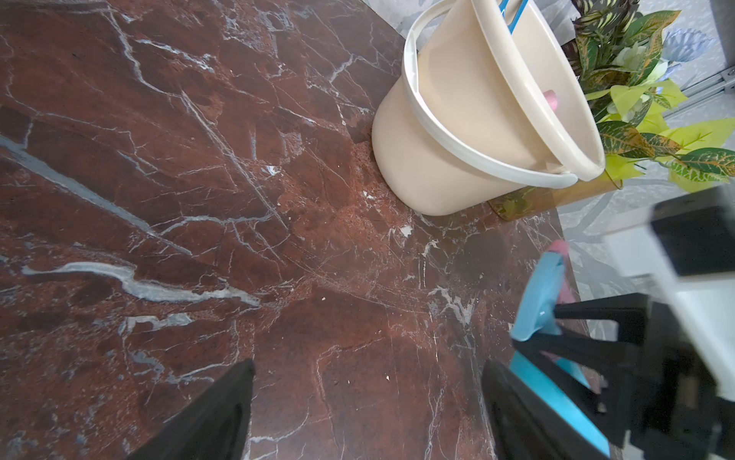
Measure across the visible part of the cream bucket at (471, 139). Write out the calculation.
Physical span ~ 24.3 cm
Opposite edges: (373, 123), (575, 77)
Span in pixels = sqrt((575 - 373)**2 + (123 - 77)**2) = 207 px
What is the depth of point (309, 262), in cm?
23.9
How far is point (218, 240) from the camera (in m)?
0.201
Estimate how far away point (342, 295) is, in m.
0.249
